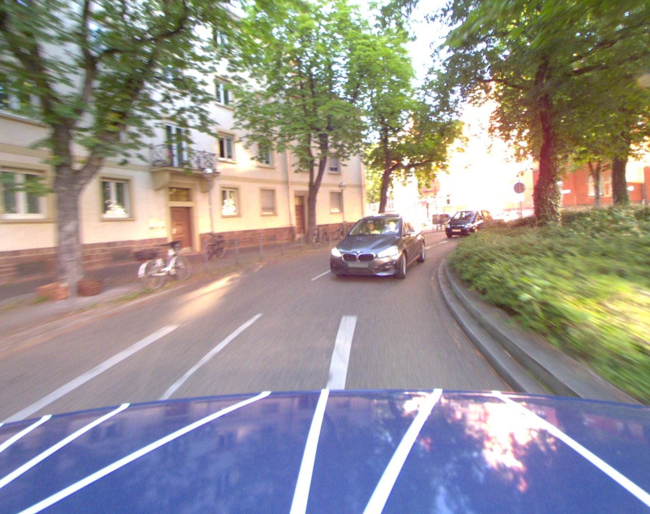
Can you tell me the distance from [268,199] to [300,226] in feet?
13.2

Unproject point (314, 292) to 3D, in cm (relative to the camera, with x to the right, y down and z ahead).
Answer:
(-24, 78, 775)

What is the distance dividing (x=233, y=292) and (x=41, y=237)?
696cm

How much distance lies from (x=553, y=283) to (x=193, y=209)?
15.2m

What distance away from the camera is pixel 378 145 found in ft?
70.2

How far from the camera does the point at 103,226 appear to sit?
12102 mm

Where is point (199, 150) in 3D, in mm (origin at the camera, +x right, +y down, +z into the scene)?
(-6303, -5359, 16181)

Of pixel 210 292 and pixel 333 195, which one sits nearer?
pixel 210 292

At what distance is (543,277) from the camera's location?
4.39 m

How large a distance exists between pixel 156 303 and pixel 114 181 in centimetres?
754

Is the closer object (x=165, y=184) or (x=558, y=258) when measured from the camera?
(x=558, y=258)

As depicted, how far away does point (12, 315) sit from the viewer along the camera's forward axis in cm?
665

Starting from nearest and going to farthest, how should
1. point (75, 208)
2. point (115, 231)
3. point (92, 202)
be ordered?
point (75, 208), point (92, 202), point (115, 231)

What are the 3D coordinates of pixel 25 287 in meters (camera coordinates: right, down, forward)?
(-8.53, 0.84, 9.64)

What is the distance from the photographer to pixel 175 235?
15.4 meters

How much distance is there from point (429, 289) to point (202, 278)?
657cm

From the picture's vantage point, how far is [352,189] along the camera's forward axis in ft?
87.4

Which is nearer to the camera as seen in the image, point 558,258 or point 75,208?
point 558,258

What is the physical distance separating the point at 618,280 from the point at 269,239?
59.5 ft

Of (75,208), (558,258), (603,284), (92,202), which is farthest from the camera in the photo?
(92,202)

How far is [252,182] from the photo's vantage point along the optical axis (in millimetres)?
19367

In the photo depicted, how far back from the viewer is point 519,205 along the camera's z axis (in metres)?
36.4

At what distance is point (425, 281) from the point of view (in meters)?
8.32
